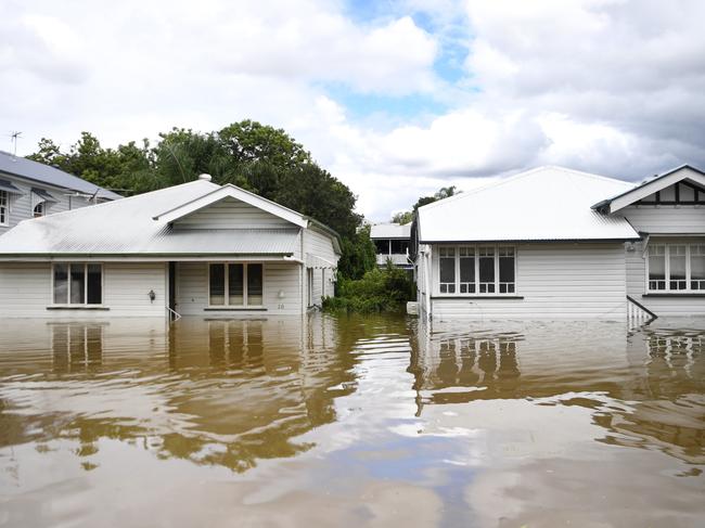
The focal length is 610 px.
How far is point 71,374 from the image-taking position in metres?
10.8

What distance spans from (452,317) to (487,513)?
14.7 m

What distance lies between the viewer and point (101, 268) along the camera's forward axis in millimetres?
21594

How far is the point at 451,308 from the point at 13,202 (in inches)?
873

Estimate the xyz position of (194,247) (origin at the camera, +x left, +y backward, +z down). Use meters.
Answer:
(5.44, -21.02, -0.56)

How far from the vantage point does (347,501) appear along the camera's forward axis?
5.22 m

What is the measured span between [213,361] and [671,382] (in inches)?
325

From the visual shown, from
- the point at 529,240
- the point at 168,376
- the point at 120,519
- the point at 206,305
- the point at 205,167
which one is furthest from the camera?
the point at 205,167

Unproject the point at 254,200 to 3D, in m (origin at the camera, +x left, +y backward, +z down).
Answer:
(3.50, -21.77, -2.28)

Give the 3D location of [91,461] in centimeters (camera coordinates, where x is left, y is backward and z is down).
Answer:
(264, -616, 200)

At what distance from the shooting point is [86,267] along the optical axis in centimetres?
2155

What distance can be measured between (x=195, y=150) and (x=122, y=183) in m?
13.2

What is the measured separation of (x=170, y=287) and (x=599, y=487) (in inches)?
750

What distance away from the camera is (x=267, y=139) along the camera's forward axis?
171 ft

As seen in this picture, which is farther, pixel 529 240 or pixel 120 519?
pixel 529 240

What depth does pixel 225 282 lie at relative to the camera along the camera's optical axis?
22141 mm

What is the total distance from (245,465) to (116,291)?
55.9ft

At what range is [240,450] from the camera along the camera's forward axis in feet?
21.3

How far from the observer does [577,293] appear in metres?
19.4

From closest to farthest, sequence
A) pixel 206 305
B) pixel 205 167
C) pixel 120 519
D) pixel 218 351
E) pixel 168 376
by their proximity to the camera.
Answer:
pixel 120 519 → pixel 168 376 → pixel 218 351 → pixel 206 305 → pixel 205 167

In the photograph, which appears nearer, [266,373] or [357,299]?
[266,373]

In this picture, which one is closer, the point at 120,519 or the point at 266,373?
the point at 120,519

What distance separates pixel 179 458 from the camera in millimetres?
6254
